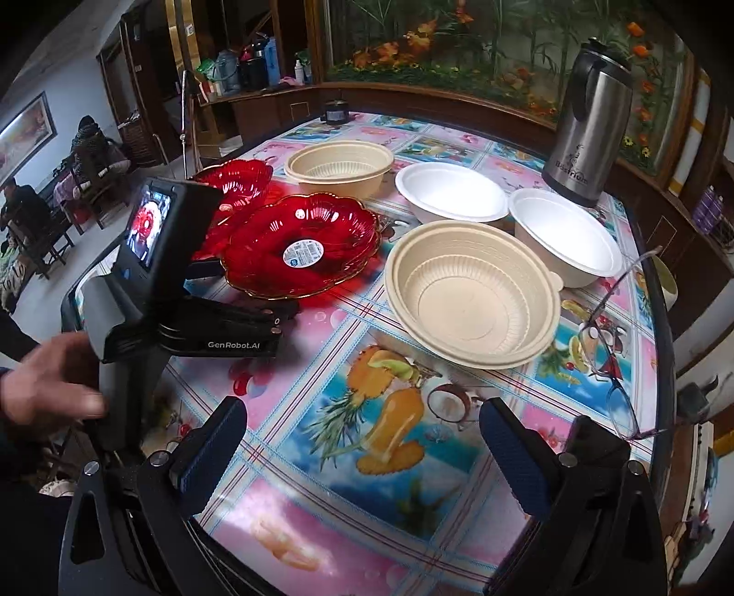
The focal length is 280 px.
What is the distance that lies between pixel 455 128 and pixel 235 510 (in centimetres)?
76.5

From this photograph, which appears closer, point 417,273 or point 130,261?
point 130,261

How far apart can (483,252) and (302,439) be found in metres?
0.230

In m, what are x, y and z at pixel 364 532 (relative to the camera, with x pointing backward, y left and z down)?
(-0.146, -0.001, 0.143)

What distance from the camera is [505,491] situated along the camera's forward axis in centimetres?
15.4

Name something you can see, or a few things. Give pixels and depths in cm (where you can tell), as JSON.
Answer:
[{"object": "table", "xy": [321, 518], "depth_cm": 15.2}, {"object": "steel thermos jug", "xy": [590, 124]}, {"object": "white sticker", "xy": [301, 248], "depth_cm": 29.5}]

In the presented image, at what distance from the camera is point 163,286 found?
0.133 metres

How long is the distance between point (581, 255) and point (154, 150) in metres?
4.395

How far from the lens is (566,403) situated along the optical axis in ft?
0.611

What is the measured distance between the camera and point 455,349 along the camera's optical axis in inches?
7.03

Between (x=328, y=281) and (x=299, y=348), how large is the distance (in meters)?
0.072

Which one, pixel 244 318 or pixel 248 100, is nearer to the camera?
pixel 244 318

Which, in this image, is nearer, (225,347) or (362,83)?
(225,347)

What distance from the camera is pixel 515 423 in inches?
3.28

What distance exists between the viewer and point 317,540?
142 mm

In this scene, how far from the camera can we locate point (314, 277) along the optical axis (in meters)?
0.273

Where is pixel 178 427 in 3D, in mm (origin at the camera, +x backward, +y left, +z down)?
(-185, 153, 92)

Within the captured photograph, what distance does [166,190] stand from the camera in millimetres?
134
